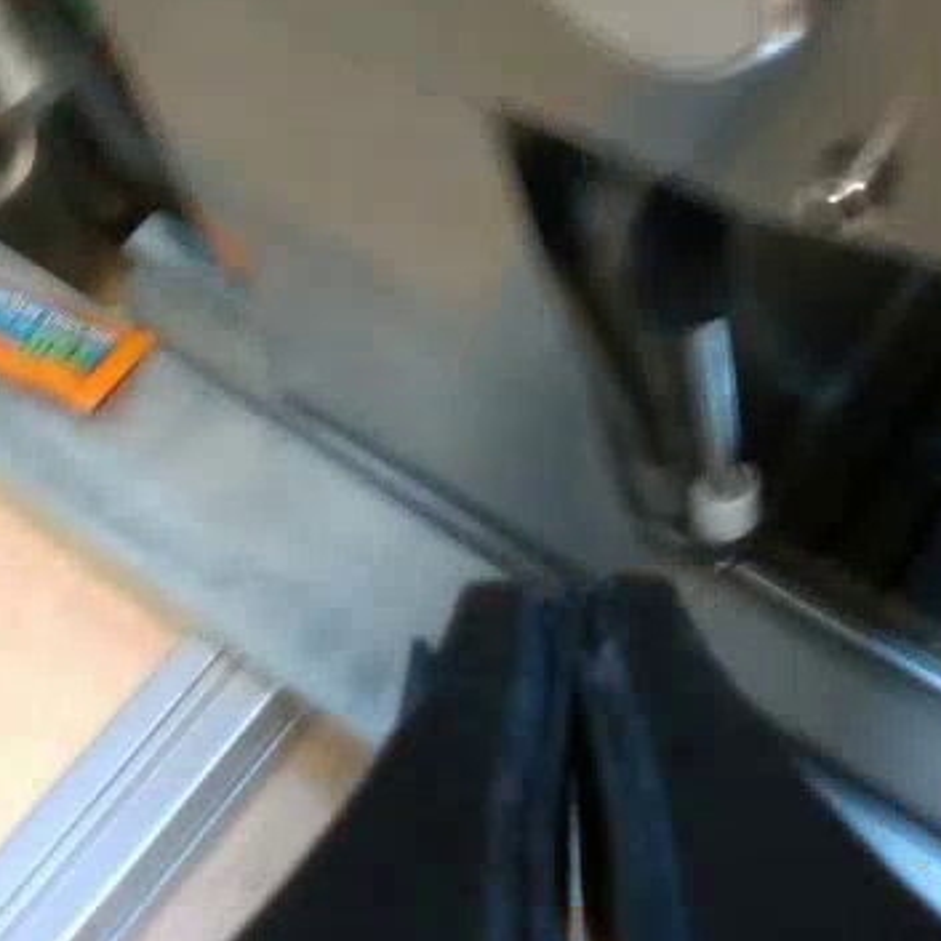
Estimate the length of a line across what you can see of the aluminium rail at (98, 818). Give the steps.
True size ≈ 3.5 cm
Opposite edges: (56, 782), (168, 880)
Size in the image = √((168 - 56)² + (880 - 782)²) = 149 px
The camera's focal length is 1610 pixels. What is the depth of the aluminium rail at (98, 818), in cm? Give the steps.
Distance from the camera = focal length · true size / size in the image = 1610 · 3.5 / 149 = 37.8 cm
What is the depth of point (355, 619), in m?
0.366
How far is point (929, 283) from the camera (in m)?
0.389
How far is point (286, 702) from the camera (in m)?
0.390
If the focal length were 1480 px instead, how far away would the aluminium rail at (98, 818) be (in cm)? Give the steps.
Distance from the camera = focal length · true size / size in the image = 1480 · 3.5 / 149 = 34.8 cm
